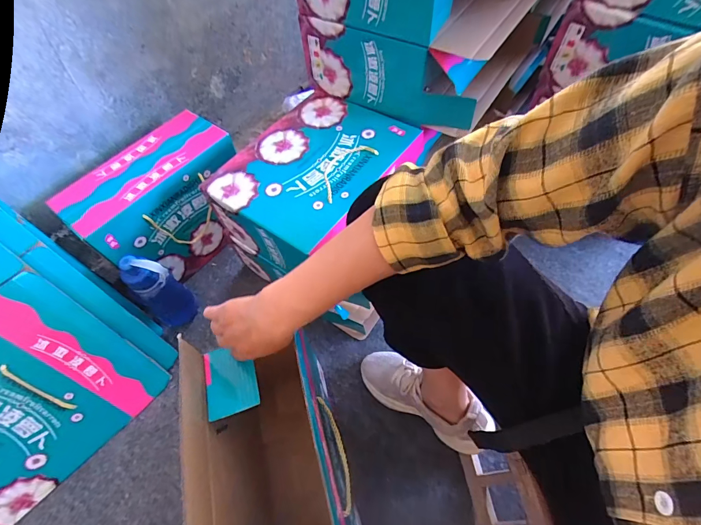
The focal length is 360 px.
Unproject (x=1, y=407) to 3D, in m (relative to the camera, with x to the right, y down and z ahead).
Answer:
(-0.565, 0.235, 0.575)

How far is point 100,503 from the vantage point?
0.64 metres

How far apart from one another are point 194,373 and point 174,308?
0.40m

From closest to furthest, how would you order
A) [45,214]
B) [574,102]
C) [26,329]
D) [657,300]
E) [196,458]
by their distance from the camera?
[657,300] → [574,102] → [196,458] → [26,329] → [45,214]

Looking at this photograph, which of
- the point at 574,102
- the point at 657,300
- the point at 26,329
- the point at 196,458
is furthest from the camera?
the point at 26,329

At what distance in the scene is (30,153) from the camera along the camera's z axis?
680 millimetres

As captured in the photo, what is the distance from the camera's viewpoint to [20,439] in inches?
23.67

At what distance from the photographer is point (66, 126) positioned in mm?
705

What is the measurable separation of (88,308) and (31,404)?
17.8cm

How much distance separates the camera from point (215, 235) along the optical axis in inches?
34.53

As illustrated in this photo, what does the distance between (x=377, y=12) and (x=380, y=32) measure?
0.092 ft

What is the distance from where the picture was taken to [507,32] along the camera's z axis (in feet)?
1.80

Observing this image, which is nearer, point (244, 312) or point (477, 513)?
point (244, 312)

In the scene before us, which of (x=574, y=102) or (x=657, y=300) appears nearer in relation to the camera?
(x=657, y=300)

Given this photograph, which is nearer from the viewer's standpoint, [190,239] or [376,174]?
[376,174]

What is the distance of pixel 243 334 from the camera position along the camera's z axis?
38.0 cm

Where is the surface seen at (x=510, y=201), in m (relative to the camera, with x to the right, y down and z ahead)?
(0.119, -0.046, 0.264)

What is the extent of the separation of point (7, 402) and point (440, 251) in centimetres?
72.9

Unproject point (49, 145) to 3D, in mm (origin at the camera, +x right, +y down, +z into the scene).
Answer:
(-590, -229, 697)

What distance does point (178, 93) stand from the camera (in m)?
0.87

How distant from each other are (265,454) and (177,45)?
35.20 inches

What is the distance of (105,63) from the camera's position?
2.350ft

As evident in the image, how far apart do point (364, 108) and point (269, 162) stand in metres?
0.23
